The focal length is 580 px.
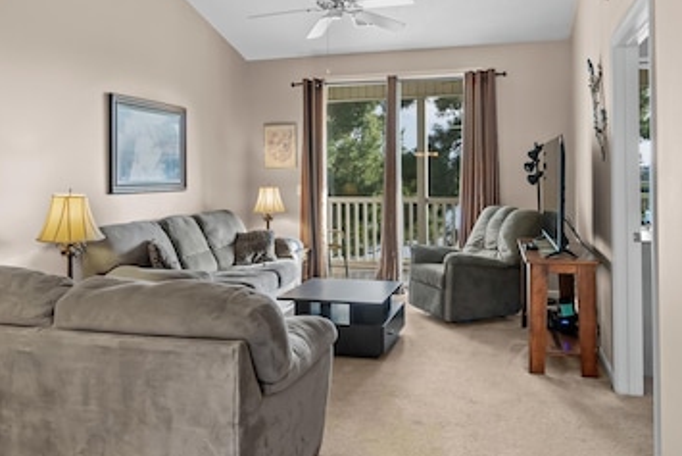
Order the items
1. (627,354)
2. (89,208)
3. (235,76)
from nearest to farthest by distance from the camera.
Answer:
(627,354), (89,208), (235,76)

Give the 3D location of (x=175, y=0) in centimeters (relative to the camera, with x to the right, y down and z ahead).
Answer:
(-157, -216, 531)

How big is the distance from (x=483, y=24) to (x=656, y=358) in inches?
158

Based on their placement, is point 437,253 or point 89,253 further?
point 437,253

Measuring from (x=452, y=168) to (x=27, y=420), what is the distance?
517 centimetres

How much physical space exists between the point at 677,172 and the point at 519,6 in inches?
142

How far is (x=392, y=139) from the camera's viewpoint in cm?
638

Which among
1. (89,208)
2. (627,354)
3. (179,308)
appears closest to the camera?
(179,308)

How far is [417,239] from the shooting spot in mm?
6585

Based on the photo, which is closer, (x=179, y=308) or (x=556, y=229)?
(x=179, y=308)

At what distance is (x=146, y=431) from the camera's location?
1840 mm

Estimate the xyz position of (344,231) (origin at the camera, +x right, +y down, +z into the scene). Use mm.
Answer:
(52, 24, 6912)

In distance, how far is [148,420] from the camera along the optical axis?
1836mm

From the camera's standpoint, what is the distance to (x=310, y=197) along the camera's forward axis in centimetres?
662

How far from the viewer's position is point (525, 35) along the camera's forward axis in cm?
574

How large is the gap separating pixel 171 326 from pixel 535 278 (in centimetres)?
255

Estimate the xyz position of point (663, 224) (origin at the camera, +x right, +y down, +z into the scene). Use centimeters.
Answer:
(128, -2, 228)

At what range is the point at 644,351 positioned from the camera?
11.3ft

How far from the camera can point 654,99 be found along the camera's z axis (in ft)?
7.70

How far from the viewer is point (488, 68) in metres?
6.01

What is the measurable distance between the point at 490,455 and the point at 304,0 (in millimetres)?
4215

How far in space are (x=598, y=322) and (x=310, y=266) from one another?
10.7ft
